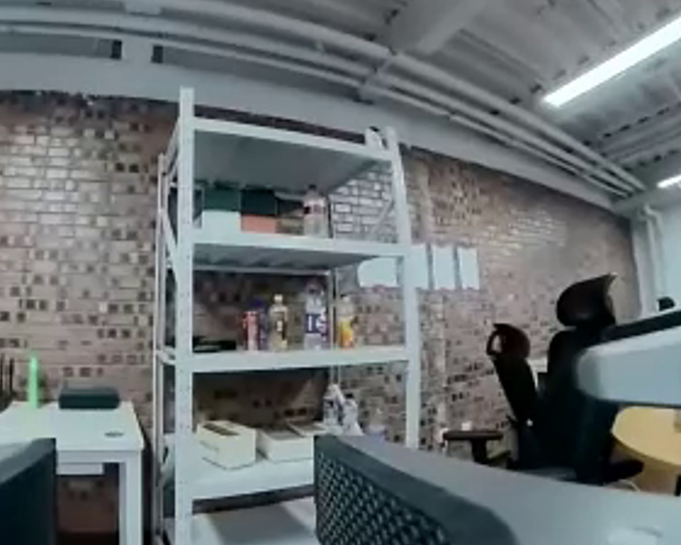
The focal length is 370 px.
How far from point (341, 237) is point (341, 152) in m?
0.779

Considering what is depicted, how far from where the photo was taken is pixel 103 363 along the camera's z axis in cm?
138.4

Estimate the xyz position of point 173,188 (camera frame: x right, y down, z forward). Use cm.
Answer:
(-80.6, -42.9, 166.9)

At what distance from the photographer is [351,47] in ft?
6.135

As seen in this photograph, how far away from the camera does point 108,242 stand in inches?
57.97

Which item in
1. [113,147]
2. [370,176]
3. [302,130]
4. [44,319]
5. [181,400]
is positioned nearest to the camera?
[181,400]

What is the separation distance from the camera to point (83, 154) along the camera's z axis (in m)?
1.448

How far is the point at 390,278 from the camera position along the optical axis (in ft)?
7.951

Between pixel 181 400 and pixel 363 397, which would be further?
pixel 363 397

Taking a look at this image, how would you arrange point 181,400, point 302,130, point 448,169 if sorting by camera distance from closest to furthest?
point 181,400 < point 302,130 < point 448,169

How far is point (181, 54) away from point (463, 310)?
255.1cm

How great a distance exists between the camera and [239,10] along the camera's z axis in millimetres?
1482

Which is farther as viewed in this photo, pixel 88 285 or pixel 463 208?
pixel 463 208

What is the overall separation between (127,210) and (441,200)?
2.209 metres

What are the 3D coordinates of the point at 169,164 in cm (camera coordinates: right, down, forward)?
(-80.8, -54.4, 161.4)

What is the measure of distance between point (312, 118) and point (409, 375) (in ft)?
5.360

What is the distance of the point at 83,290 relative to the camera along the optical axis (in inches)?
54.13

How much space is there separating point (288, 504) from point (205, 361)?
116.3 centimetres

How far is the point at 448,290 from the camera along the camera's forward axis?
2.736 metres

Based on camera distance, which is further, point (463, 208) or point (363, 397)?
point (463, 208)

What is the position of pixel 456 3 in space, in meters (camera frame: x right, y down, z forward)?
(0.723, -1.414, 1.830)

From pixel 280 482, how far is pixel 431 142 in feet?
8.546

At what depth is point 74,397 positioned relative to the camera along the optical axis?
45.91 inches
